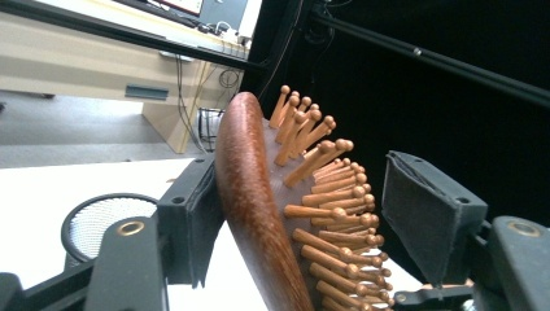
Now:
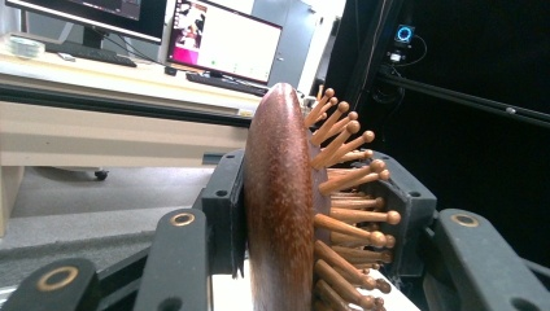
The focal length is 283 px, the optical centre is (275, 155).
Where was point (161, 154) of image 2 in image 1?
[73, 81]
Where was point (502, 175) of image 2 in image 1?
[406, 112]
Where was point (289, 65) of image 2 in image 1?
[229, 7]
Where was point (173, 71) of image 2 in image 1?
out of view
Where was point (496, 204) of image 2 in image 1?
[399, 137]
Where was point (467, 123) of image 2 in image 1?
[384, 65]
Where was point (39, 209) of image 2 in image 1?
out of view
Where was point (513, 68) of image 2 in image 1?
[424, 13]
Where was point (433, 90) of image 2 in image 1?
[359, 30]
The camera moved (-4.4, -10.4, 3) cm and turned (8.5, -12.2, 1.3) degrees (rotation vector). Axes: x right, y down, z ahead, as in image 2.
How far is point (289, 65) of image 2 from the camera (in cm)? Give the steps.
In image 1: (229, 7)
Lens distortion: small
Without the rotation = (229, 7) rotated by (-8.5, 12.2, -1.3) degrees = (288, 59)
Disparity in y = 59 - 65 = -6 px, too small to triangulate
Depth ≈ 490.0 cm
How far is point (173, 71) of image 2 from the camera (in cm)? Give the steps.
In image 1: out of view, so can't triangulate
Depth ≈ 141.9 cm
